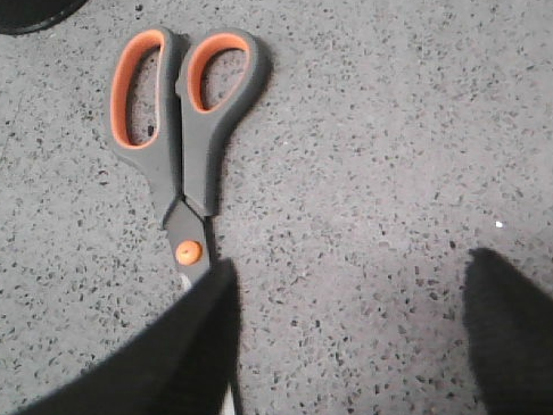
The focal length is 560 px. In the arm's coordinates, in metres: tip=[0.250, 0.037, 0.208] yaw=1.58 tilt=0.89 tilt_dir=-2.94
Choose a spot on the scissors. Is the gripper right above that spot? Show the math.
Scissors: pixel (181, 159)
Going straight down, the gripper lands at: (421, 360)
Offset right in the image ~ -0.098 m
Offset up in the image ~ 0.088 m
Image right, in the arm's axes = (cos(yaw), sin(yaw)) = (cos(1.58), sin(1.58)) = (-0.009, 1.000)
Image up, in the arm's axes = (-sin(yaw), cos(yaw)) = (-1.000, -0.009)
Move = offset right * image right + offset up * image up = -0.098 * (-0.009, 1.000) + 0.088 * (-1.000, -0.009) = (-0.087, -0.099) m
Goal = tip + move = (0.250, 0.037) + (-0.087, -0.099) = (0.163, -0.062) m
Length of the move = sqrt((-0.087)**2 + (-0.099)**2) = 0.132 m
Lined up (within 0.02 m)? 0.132 >= 0.02, so no
